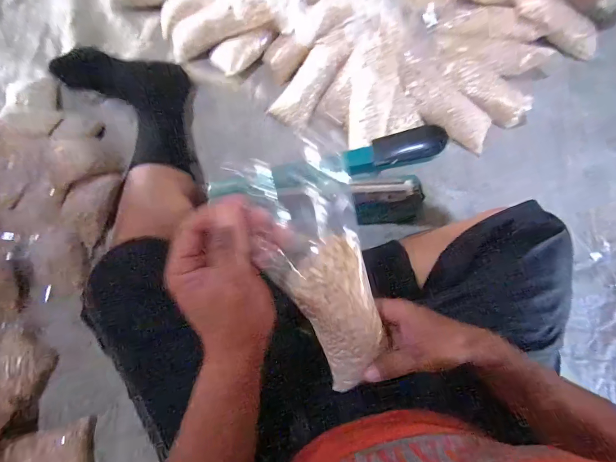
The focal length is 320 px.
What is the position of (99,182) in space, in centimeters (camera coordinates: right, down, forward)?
(-38.7, -9.0, 58.6)

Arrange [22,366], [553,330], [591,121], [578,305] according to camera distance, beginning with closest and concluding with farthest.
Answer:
[553,330] → [22,366] → [578,305] → [591,121]

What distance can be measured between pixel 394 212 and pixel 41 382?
67.1 centimetres

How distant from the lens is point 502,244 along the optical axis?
48.8 centimetres

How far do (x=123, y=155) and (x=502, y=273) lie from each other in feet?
2.31

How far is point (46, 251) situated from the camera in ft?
1.79

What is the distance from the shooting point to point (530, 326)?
0.45m

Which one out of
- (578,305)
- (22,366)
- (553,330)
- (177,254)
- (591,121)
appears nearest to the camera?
(177,254)

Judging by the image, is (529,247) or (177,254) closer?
(177,254)

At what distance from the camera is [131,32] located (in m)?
0.71

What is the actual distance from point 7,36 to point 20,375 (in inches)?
28.83

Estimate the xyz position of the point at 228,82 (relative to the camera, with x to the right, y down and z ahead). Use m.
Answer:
(-0.166, -0.312, 0.663)

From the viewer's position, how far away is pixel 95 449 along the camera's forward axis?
508 mm

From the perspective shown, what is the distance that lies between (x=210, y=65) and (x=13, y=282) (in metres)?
0.55

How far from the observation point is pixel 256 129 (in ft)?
2.18

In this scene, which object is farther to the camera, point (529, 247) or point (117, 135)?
point (117, 135)

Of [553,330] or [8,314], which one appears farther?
[8,314]

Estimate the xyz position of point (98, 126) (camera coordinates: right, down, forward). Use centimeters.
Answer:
(-42.3, -21.0, 63.9)

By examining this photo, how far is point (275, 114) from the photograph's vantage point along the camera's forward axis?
2.151 ft

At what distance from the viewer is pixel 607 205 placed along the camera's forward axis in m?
0.65

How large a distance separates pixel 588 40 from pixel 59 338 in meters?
1.24

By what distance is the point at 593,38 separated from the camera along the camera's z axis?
2.332 ft

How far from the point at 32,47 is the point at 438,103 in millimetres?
900
